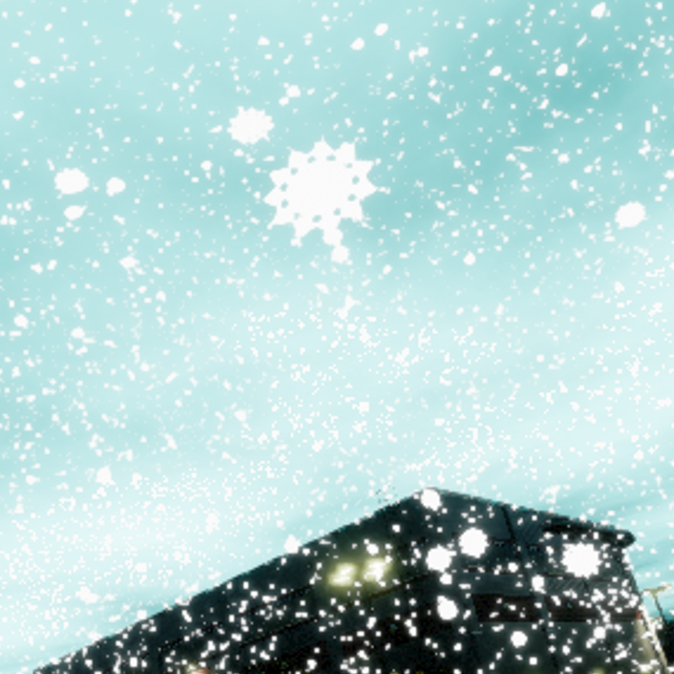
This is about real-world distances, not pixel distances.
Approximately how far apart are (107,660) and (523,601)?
3108 cm

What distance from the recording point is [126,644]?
5103 cm

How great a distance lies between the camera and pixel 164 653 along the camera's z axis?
4841 cm

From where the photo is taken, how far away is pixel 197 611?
47279 mm

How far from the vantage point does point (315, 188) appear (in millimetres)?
1332

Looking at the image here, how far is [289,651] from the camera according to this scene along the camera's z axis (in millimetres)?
41549

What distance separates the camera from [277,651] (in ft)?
138

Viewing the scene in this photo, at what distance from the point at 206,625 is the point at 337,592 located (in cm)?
1110

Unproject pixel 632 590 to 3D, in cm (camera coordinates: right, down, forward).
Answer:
(2088, 1857, 5371)

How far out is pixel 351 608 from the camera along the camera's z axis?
39.7 meters

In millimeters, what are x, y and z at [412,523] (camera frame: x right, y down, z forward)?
(3838, 10108, 38894)

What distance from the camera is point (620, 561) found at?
54.8m

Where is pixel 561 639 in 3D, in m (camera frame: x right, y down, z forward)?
(12.67, 17.56, 41.96)

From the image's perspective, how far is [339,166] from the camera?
4.41ft
